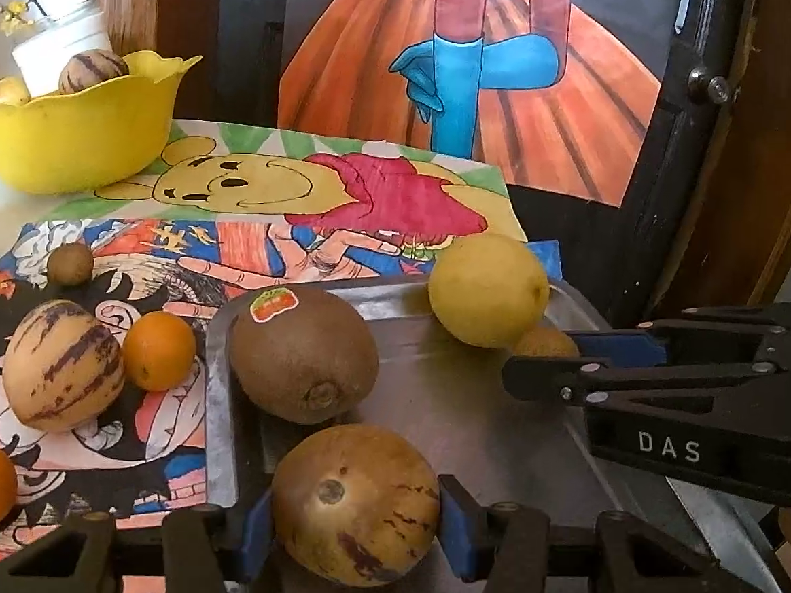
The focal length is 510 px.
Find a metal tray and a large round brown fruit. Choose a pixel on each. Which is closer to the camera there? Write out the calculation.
Metal tray: pixel (440, 393), depth ≈ 22.1 cm
Large round brown fruit: pixel (353, 494), depth ≈ 12.8 cm
Depths: 12.8 < 22.1
Closer: large round brown fruit
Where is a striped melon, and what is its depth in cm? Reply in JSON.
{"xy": [62, 359], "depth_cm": 15.9}
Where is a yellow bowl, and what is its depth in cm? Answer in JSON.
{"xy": [47, 145], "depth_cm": 29.8}
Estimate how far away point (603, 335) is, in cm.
20.1
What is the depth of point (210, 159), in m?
0.43
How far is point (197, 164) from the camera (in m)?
0.43
